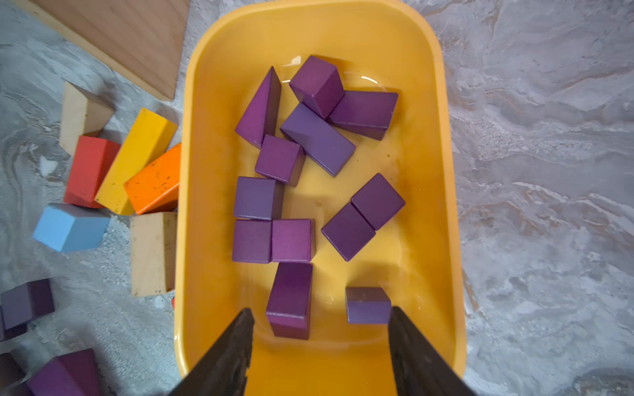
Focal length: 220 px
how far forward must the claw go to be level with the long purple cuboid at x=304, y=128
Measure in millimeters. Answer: 127 mm from the fingertips.
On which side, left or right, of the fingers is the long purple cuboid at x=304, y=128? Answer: Left, I think.
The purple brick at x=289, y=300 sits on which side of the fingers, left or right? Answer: Left!
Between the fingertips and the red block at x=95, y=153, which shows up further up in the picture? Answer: In the picture, the red block at x=95, y=153 appears further up.
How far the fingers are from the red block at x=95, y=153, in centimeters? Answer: roughly 24.7 cm
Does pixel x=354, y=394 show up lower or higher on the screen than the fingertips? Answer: In the image, pixel x=354, y=394 appears lower than the fingertips.
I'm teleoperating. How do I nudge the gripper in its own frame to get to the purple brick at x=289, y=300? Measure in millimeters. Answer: It's 22 mm left, 51 mm down and 52 mm forward.
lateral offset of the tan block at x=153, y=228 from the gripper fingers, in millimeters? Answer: Maybe 132 mm left.
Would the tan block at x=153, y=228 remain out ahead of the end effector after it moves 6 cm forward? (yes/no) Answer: yes
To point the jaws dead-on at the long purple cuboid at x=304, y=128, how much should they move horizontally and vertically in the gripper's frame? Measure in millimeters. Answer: Move 12 mm left and 51 mm up.
